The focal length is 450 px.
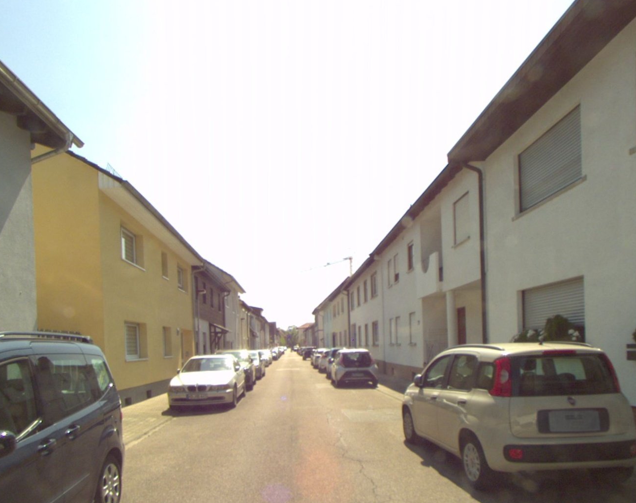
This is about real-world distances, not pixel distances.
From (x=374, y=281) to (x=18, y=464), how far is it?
990 inches

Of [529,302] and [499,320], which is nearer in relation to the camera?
[529,302]

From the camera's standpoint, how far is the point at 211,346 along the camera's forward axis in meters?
25.5

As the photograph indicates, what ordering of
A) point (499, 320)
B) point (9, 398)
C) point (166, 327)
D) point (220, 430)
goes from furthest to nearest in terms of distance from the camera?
point (166, 327) → point (499, 320) → point (220, 430) → point (9, 398)

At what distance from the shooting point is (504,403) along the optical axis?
422 cm

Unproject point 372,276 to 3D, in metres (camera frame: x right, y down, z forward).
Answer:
(3.18, 1.59, 27.18)

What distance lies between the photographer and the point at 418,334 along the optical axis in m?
17.1

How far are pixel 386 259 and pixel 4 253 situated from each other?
1806 centimetres

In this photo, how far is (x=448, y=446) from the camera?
501 centimetres

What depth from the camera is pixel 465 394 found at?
208 inches

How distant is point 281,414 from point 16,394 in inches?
323

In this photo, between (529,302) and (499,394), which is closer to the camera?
(499,394)

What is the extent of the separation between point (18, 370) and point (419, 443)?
16.7 ft

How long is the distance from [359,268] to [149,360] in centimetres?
1551

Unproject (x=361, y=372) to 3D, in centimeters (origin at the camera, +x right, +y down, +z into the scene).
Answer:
(162, 455, 1650)

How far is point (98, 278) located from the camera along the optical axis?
10.8 metres

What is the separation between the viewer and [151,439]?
8102mm

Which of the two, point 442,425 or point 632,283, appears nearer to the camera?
point 442,425

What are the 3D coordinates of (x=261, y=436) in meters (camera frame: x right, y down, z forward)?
(-1.08, 3.48, 7.98)

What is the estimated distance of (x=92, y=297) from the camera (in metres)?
10.7

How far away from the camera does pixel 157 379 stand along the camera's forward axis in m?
14.5

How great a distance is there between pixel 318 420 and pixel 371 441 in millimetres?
2236

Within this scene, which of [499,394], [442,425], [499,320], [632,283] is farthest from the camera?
[499,320]
